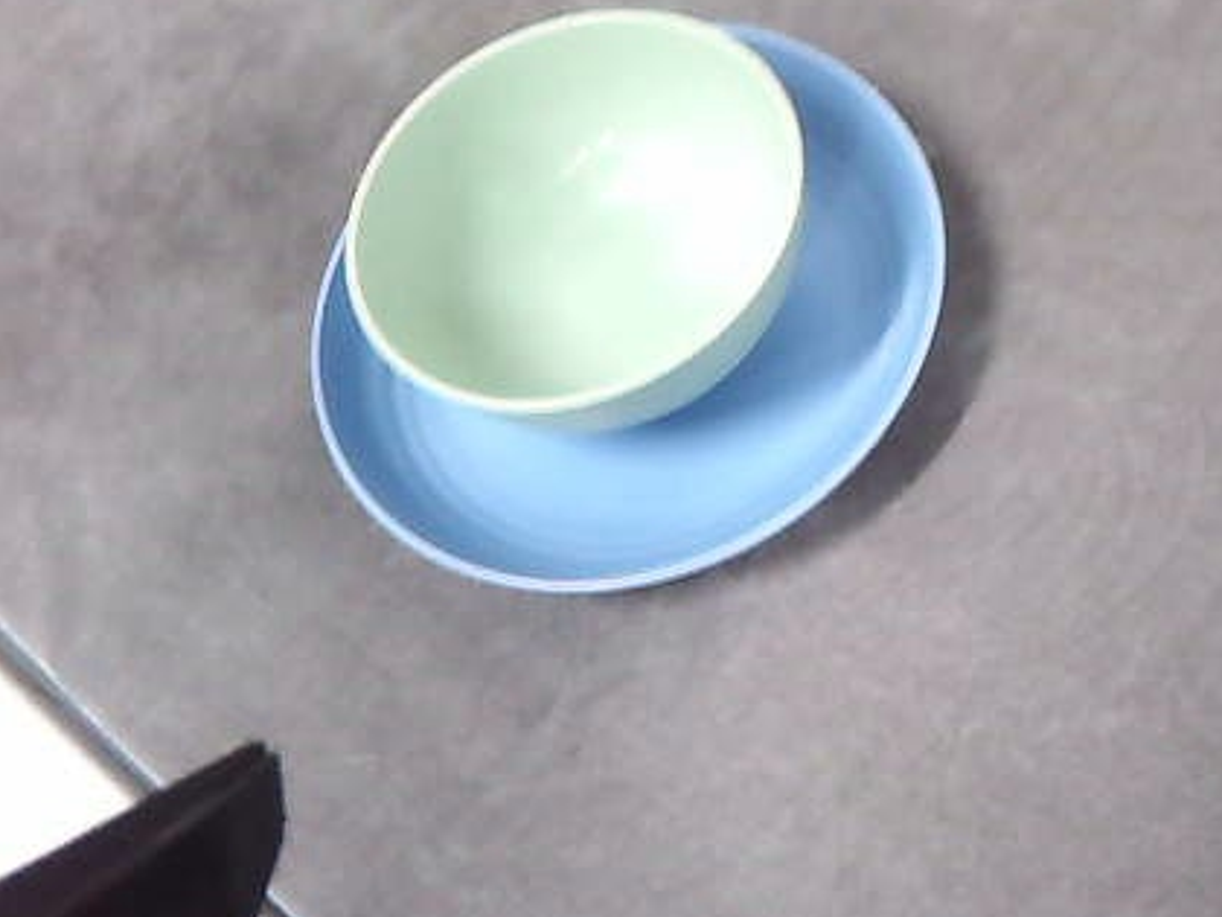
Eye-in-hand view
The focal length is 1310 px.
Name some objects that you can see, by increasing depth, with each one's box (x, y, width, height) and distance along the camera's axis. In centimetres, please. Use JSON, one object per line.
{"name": "blue plate", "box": [311, 26, 635, 568], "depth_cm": 39.7}
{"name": "light green bowl", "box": [346, 12, 457, 419], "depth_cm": 42.7}

